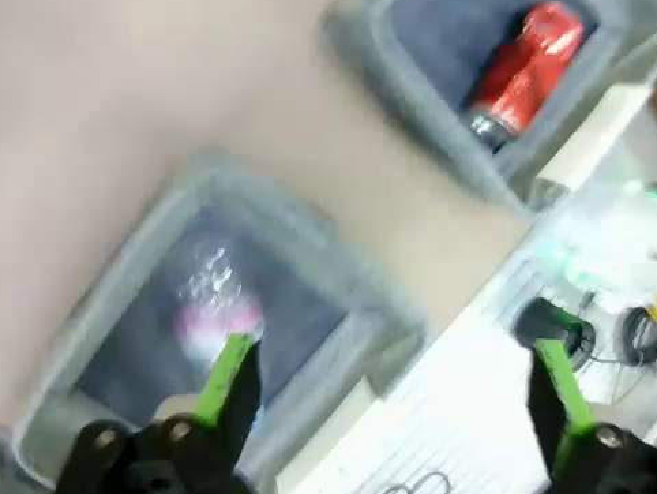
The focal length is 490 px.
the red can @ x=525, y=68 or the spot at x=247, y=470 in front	the red can @ x=525, y=68
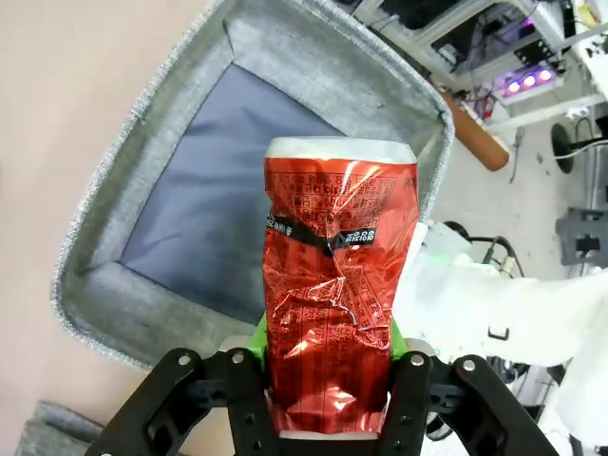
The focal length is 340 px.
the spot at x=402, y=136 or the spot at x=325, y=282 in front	the spot at x=325, y=282
